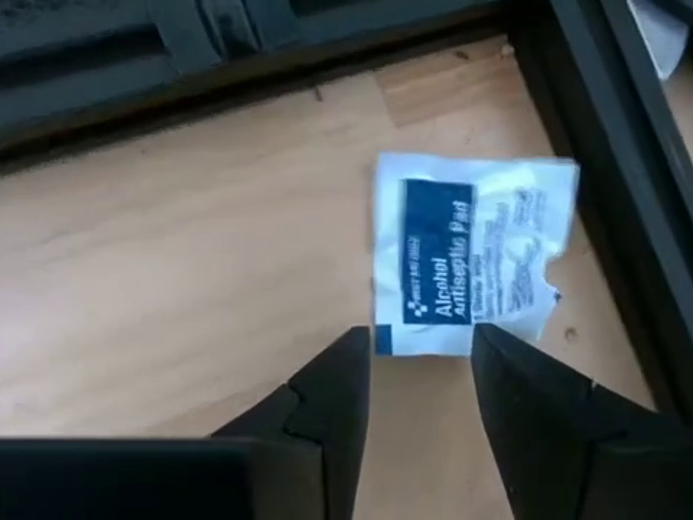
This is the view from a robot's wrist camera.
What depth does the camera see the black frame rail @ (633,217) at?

Approximately 0.107 meters.

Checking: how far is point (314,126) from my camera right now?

Approximately 0.114 meters.

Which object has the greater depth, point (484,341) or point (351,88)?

Point (351,88) sits farther back.

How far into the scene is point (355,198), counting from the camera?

Maybe 0.114 meters.

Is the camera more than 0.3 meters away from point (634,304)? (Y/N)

N

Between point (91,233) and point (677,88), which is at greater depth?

Looks like point (677,88).

